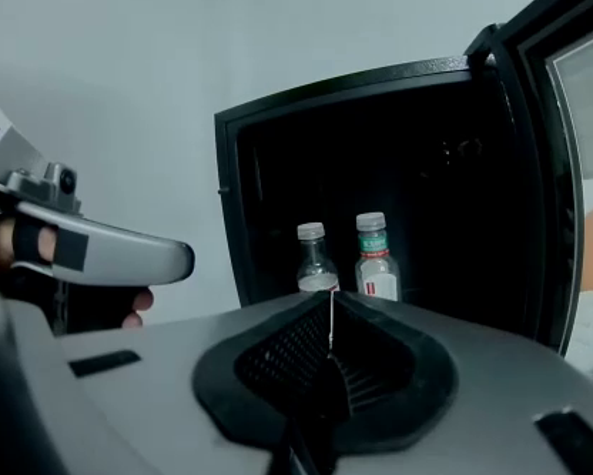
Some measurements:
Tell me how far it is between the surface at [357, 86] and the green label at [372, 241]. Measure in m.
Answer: approximately 0.196 metres
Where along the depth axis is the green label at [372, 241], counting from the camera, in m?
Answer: approximately 0.277 metres
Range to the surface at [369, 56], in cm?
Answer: approximately 43.1 centimetres
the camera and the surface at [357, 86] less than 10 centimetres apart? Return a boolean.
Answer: false
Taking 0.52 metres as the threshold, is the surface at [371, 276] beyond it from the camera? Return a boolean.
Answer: false
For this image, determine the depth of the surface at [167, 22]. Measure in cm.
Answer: approximately 44.6 centimetres
